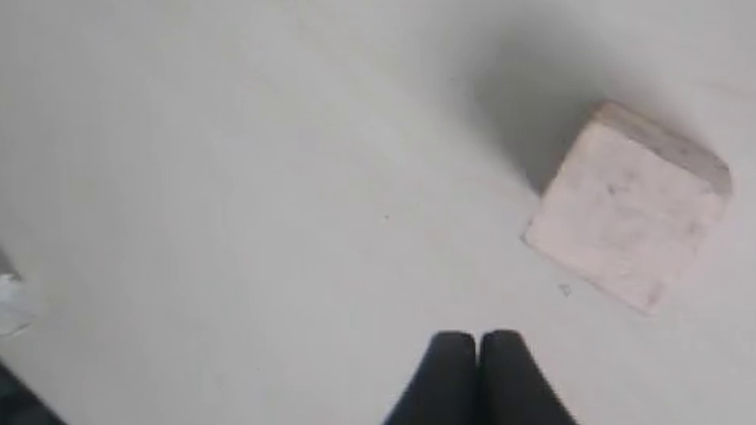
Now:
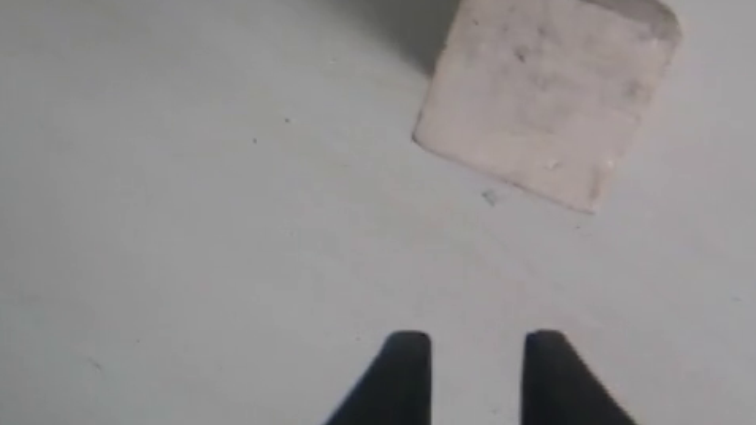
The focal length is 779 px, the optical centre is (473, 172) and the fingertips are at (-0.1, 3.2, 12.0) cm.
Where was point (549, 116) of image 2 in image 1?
[626, 238]
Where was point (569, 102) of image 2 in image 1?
[643, 230]
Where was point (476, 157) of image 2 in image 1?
[567, 260]
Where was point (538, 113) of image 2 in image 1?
[618, 234]
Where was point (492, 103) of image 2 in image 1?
[584, 222]
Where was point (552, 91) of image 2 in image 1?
[631, 220]
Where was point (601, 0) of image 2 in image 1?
[677, 160]
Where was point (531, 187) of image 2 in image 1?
[605, 288]
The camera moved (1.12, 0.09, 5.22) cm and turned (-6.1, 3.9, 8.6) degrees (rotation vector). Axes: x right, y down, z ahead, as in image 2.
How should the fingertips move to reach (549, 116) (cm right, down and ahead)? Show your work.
Same point in image 1: (626, 238)
Lens distortion: small
Corrected for the turn = (626, 238) rotated by (6.1, -3.9, -8.6) degrees = (573, 136)
Disparity in x = 573 - 549 = 24 px
Pixels from centre = 573 - 473 = 100 px
Depth = (focal length · move right - pixels from centre · move ahead) / disparity = (779 · 1.12 - 100 · 5.22) / 24 = (872.48 - 522) / 24 = 350.48 / 24 = 14.6 cm
Right of the camera = (x - centre x) · depth / focal length = (549 - 473) · 14.6 / 779 = 1.4 cm
Down from the camera = (y - centre y) · depth / focal length = (116 - 172) · 14.6 / 779 = -1.0 cm
From the fingertips = (right, down, depth) - fingertips = (1.4, -1.0, 14.6) - (-0.1, 3.2, 12.0) = (1.5, -4.2, 2.6) cm
Would closing now pinch that exact spot? no
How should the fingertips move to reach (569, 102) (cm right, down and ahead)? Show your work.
Same point in image 1: (643, 230)
Lens distortion: small
Corrected for the turn = (643, 230) rotated by (6.1, -3.9, -8.6) degrees = (589, 125)
Disparity in y = 125 - 102 = 23 px
Pixels from centre = 125 - 172 = -47 px
Depth = (focal length · move down - pixels from centre · move ahead) / disparity = (779 · 0.09 - (-47) · 5.22) / 23 = (70.11 - (-245.34)) / 23 = 315.45 / 23 = 13.7 cm
Right of the camera = (x - centre x) · depth / focal length = (569 - 473) · 13.7 / 779 = 1.7 cm
Down from the camera = (y - centre y) · depth / focal length = (102 - 172) · 13.7 / 779 = -1.2 cm
From the fingertips = (right, down, depth) - fingertips = (1.7, -1.2, 13.7) - (-0.1, 3.2, 12.0) = (1.8, -4.4, 1.7) cm
Would closing now pinch that exact spot? no
